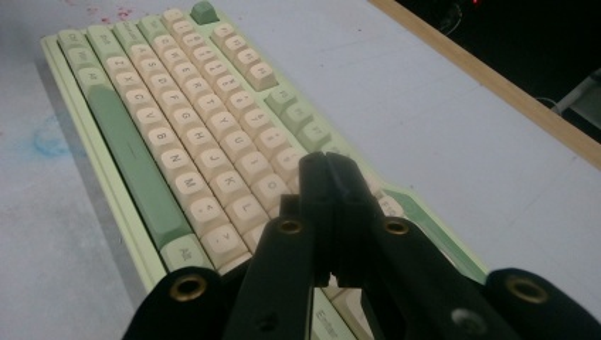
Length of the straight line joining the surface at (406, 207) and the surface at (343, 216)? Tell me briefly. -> Between the surface at (406, 207) and the surface at (343, 216), the distance is 5 in.
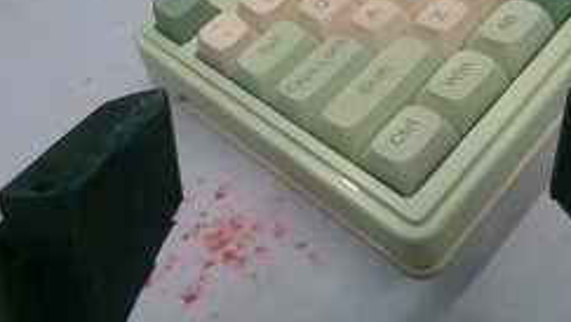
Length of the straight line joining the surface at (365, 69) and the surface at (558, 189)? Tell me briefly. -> Between the surface at (365, 69) and the surface at (558, 189), the distance is 3 in.
